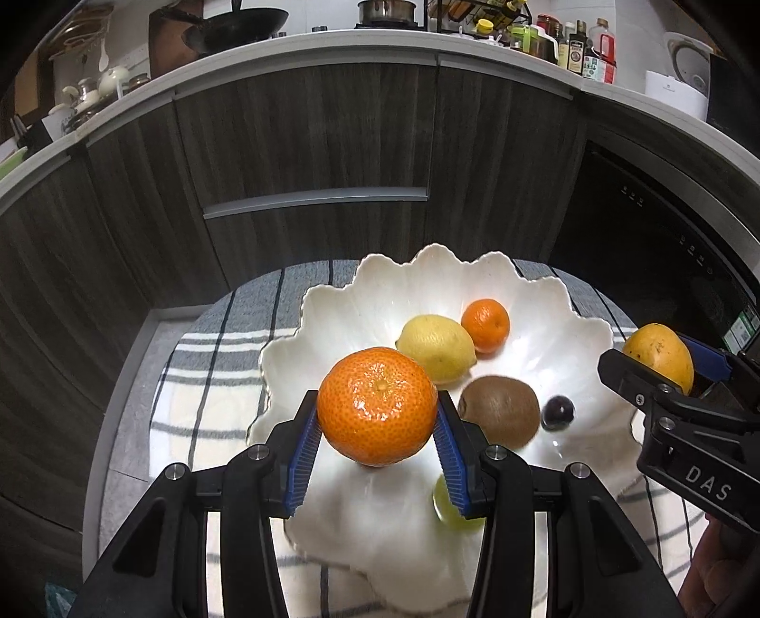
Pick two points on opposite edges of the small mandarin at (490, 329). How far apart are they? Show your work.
Actual size ≈ 4.7 cm
Edges: (474, 300), (500, 347)
Apparent size = √((500 - 474)² + (347 - 300)²) = 54 px
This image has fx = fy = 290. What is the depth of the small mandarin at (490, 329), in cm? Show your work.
Depth = focal length × actual size / apparent size = 290 × 4.7 / 54 = 25.2 cm
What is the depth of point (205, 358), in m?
0.265
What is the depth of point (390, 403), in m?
0.093
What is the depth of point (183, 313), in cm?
90.2
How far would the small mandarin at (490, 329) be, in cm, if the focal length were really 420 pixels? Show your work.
Depth = focal length × actual size / apparent size = 420 × 4.7 / 54 = 36.6 cm
